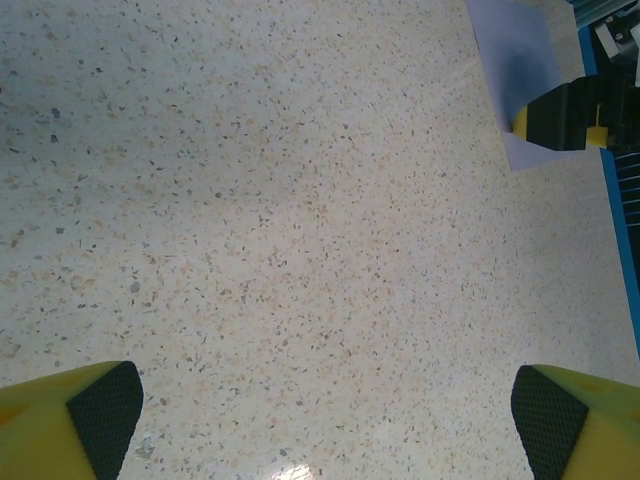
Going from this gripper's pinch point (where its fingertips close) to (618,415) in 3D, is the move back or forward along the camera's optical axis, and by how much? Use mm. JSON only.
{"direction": "back", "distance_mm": 28}

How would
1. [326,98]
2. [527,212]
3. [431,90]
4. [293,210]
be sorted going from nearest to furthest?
1. [293,210]
2. [326,98]
3. [431,90]
4. [527,212]

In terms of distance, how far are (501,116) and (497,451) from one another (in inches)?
12.66

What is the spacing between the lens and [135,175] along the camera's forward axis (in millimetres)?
185

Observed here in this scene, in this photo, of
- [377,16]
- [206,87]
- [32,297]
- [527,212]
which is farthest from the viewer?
[527,212]

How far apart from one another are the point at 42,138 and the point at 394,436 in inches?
10.25

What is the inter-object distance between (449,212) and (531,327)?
158mm

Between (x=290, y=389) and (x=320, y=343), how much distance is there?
32 millimetres

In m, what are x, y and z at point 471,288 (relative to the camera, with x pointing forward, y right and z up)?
(0.333, 0.130, -0.042)

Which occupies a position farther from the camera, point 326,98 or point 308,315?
point 326,98

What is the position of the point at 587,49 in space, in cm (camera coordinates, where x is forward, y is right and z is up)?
(62.1, 43.1, 30.6)

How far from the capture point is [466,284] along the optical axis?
330mm

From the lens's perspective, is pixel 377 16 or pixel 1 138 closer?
pixel 1 138

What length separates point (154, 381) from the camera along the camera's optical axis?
0.584 feet

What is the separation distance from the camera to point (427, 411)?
0.280 m

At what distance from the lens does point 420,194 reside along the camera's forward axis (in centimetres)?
31.0

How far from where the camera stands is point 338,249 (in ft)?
0.828

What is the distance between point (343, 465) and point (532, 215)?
327mm

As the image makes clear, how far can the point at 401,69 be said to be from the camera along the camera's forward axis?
12.47 inches

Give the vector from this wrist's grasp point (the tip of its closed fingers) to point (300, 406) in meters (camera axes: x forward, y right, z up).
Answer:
(0.128, -0.012, -0.061)

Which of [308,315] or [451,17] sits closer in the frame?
[308,315]

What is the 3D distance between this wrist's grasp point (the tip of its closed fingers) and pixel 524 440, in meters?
0.047

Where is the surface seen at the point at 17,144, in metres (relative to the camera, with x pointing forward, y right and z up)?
(0.159, -0.125, 0.039)

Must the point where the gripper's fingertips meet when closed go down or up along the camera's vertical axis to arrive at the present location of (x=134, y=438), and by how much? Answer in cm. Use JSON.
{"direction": "down", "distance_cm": 5.4}

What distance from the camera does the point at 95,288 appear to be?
0.169 m

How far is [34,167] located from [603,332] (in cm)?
59.7

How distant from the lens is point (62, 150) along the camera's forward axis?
0.169 m
